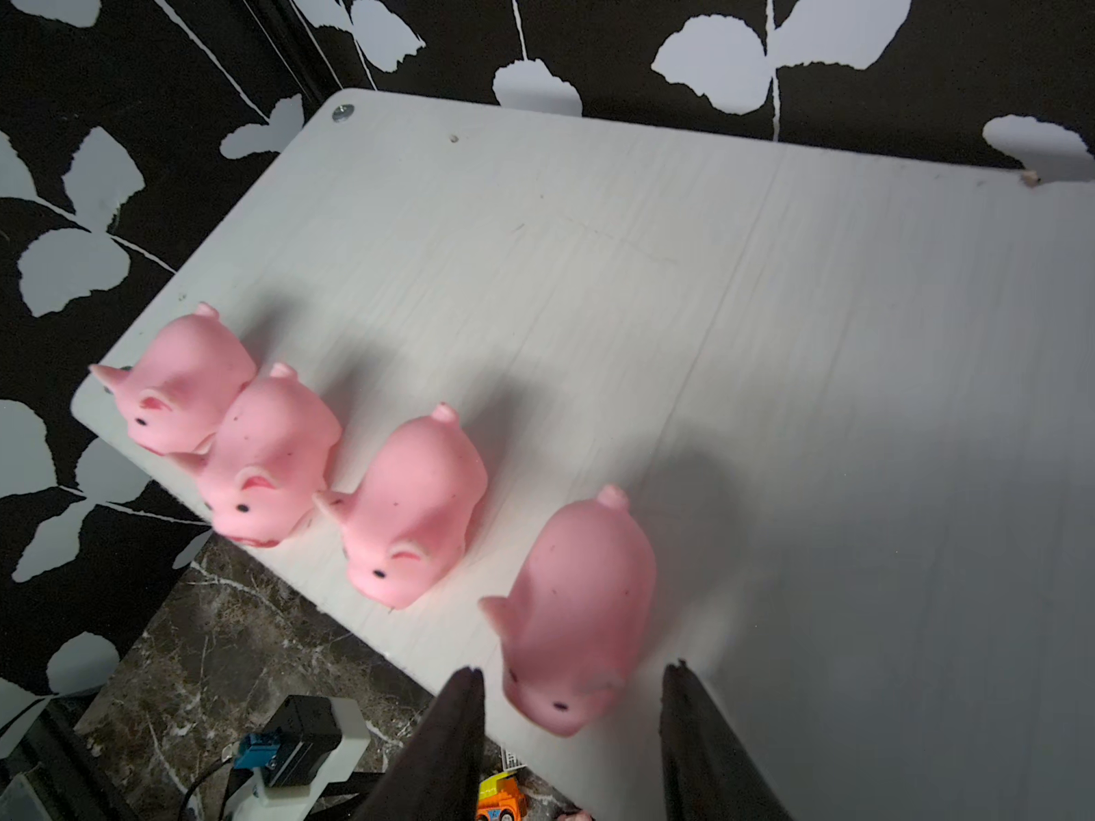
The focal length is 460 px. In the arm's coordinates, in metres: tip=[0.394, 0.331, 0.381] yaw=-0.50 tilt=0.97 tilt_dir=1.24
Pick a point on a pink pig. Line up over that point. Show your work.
Pink pig: at (195, 369)
Spot straight below the gripper: (567, 684)
Gap right in the picture ≈ -0.127 m
Gap up in the picture ≈ 0.087 m
Picture right, in the arm's axes = (cos(yaw), sin(yaw)) = (cos(-0.50), sin(-0.50)) = (0.878, -0.479)
Picture up, in the arm's axes = (-sin(yaw), cos(yaw)) = (0.479, 0.878)
Move = gap right × picture right + gap up × picture up = -0.127 × (0.878, -0.479) + 0.087 × (0.479, 0.878) = (-0.070, 0.137) m
Goal = tip + move = (0.394, 0.331) + (-0.070, 0.137) = (0.324, 0.468) m
Length of the move = √((-0.070)² + 0.137²) = 0.154 m
Lined up before moving (within 0.02 m)? 0.154 ≥ 0.02, so no
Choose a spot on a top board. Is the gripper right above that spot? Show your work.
Top board: at (888, 371)
Spot straight below the gripper: (567, 684)
Gap right in the picture ≈ 0.085 m
Gap up in the picture ≈ 0.070 m
Picture right, in the arm's axes = (cos(yaw), sin(yaw)) = (cos(-0.50), sin(-0.50)) = (0.878, -0.479)
Picture up, in the arm's axes = (-sin(yaw), cos(yaw)) = (0.479, 0.878)
Move = gap right × picture right + gap up × picture up = 0.085 × (0.878, -0.479) + 0.070 × (0.479, 0.878) = (0.108, 0.021) m
Goal = tip + move = (0.394, 0.331) + (0.108, 0.021) = (0.502, 0.352) m
Length of the move = √(0.108² + 0.021²) = 0.110 m
Lined up (within 0.02 m)? 0.110 ≥ 0.02, so no
